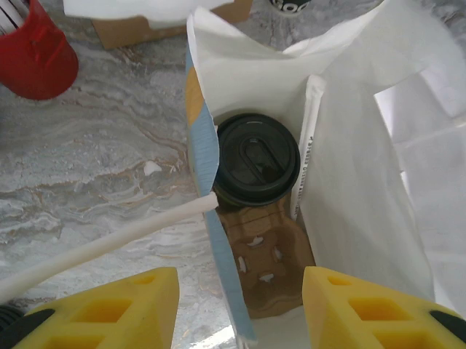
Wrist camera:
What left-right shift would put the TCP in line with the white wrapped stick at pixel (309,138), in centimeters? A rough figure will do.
right by 6 cm
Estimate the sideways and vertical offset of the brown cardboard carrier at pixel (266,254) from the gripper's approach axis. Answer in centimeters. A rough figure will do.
right by 3 cm and down by 17 cm
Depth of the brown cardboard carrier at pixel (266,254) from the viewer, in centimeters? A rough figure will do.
~36 cm
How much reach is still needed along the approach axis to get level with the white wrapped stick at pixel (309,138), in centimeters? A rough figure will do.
~18 cm
